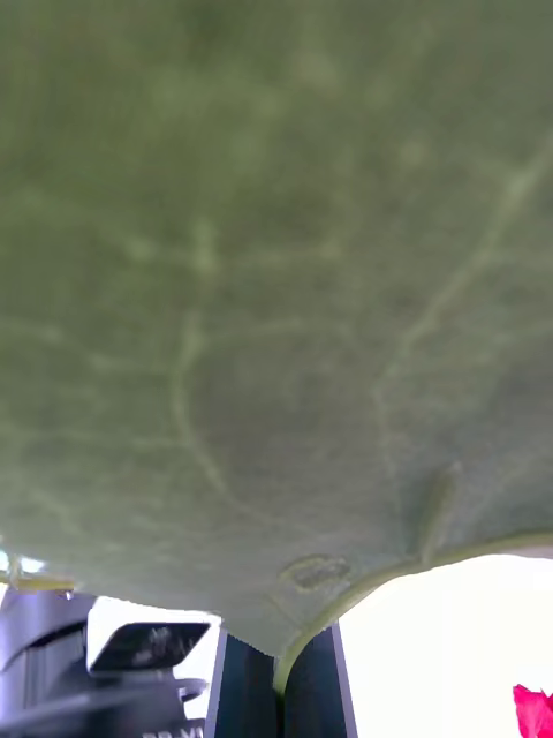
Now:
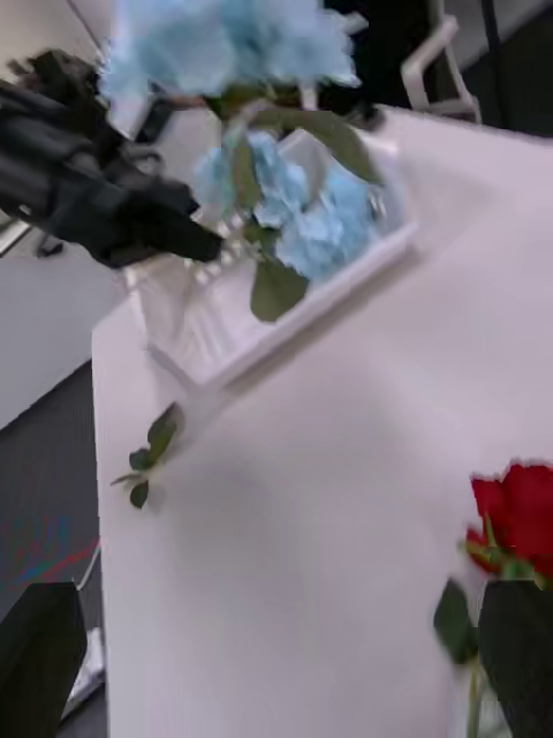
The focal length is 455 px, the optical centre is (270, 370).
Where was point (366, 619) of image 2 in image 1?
out of view
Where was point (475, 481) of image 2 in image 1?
[520, 691]
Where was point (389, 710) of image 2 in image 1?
out of view
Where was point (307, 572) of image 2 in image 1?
out of view
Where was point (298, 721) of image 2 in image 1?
out of view
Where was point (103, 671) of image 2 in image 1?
out of view
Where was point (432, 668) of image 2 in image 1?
out of view
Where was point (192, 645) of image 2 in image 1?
out of view
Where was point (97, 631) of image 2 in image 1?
out of view
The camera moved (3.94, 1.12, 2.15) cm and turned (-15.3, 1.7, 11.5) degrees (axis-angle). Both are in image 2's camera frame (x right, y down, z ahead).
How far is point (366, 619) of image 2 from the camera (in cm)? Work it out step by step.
In image 1: out of view, so can't triangulate
Estimated depth ≈ 33.8 cm
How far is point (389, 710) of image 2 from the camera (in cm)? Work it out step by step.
In image 1: out of view, so can't triangulate
Estimated depth ≈ 29.7 cm
